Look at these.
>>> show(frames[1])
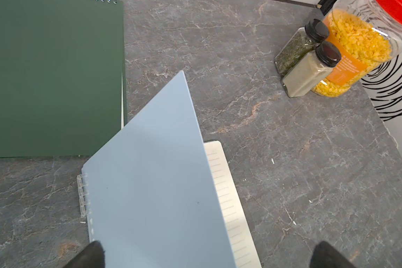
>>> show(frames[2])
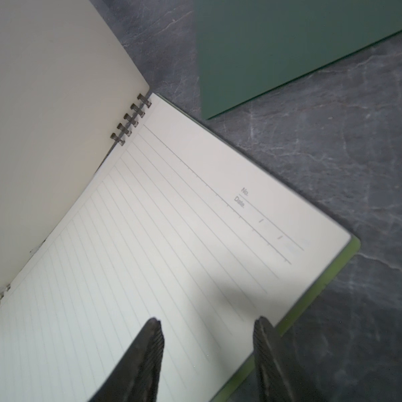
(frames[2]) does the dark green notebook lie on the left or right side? Right.
